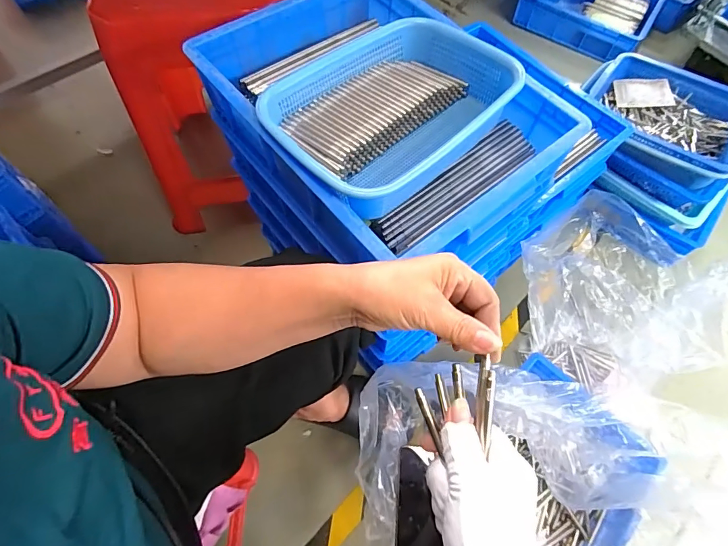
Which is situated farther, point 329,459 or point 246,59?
point 329,459

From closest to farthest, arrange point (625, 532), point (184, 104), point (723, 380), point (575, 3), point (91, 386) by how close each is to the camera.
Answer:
point (91, 386) → point (625, 532) → point (723, 380) → point (184, 104) → point (575, 3)

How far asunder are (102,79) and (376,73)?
0.93 m

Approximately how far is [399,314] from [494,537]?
0.480 ft

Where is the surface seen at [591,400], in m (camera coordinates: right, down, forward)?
(0.284, 0.157, 0.506)

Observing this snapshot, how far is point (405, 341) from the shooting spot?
25.29 inches

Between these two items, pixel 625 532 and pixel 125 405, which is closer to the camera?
pixel 125 405

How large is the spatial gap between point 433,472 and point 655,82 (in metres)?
0.96

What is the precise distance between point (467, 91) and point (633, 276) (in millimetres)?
614

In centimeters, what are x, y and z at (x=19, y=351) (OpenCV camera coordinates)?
(-18.5, 4.2, 23.8)

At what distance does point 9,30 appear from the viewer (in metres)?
1.32

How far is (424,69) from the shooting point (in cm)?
53.8

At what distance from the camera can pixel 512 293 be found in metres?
1.08

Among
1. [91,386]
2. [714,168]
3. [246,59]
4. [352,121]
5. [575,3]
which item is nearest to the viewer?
[91,386]

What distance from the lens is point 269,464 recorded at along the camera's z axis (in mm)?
769

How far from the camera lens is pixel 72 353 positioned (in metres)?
0.28

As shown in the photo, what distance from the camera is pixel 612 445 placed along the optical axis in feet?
1.72

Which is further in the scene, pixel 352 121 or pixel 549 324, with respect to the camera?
pixel 549 324

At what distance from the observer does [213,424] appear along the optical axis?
1.425 ft

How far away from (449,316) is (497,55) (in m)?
0.37

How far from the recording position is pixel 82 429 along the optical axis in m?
0.25

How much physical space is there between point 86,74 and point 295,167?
1.01 m

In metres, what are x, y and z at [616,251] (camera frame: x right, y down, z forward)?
(0.569, -0.051, 0.892)
